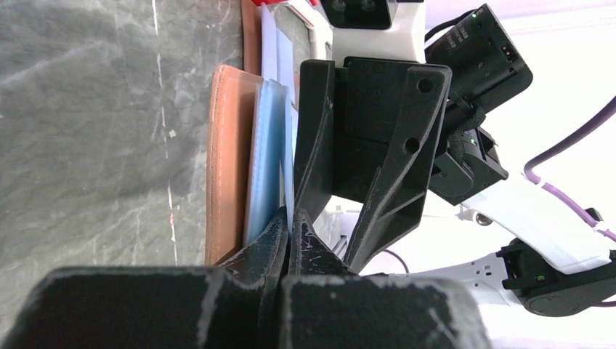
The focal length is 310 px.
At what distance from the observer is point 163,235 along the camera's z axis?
0.243 metres

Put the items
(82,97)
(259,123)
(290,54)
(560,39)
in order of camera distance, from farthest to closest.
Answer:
1. (560,39)
2. (290,54)
3. (82,97)
4. (259,123)

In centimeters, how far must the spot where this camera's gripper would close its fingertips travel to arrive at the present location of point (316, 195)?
5.7

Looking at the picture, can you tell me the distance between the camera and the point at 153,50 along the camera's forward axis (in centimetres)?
23.8

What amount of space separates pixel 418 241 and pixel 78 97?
80.0 centimetres

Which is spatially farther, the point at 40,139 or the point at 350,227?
the point at 350,227

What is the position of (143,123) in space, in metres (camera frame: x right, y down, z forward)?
(-0.120, -0.038, 0.228)

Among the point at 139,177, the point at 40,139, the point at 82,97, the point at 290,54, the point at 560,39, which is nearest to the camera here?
the point at 40,139

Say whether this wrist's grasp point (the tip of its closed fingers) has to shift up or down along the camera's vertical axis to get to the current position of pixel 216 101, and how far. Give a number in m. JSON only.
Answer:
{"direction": "up", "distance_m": 0.046}

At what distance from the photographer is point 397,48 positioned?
0.189 meters

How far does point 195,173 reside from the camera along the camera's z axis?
0.281 m

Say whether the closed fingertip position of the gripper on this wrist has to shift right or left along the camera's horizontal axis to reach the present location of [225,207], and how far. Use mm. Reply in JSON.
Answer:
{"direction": "left", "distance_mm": 26}

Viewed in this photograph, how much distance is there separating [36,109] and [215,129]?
115 millimetres

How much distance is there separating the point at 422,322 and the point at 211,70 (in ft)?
1.046

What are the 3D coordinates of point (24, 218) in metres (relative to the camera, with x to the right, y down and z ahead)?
(-0.142, 0.021, 0.156)

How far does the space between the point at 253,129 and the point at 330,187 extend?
0.386ft

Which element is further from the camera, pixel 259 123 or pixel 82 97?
pixel 82 97

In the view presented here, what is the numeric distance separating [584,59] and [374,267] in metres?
0.687

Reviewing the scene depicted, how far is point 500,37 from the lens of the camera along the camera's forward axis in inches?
8.59

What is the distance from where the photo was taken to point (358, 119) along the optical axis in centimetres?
20.8

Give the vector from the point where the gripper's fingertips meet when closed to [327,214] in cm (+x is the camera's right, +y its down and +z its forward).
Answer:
(5.3, 6.8, 56.5)

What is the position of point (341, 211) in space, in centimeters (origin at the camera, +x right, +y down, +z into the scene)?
(6.9, 7.2, 64.2)

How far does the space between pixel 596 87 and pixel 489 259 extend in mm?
534

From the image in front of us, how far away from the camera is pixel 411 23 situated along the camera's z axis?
181mm

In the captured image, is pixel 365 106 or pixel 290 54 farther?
pixel 290 54

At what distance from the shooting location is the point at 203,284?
0.109 ft

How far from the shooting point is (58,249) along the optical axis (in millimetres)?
170
